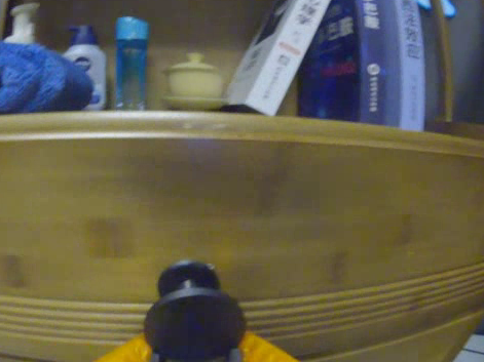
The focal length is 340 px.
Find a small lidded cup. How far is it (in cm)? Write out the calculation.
Location: (195, 80)
Opposite edges: (166, 80), (223, 82)
Apparent size = sqrt((223 - 166)**2 + (82 - 80)**2) = 57 px
Actual size ~ 6.6 cm
Depth = focal length * actual size / apparent size = 340 * 6.6 / 57 = 39.4 cm
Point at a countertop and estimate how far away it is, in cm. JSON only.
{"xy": [157, 124], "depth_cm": 12.9}
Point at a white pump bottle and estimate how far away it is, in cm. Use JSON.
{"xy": [86, 57], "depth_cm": 37.0}
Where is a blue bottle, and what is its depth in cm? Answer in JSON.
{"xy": [132, 63], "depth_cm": 36.8}
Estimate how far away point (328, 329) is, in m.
0.16
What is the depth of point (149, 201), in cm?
13.2
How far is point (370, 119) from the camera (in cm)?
32.0
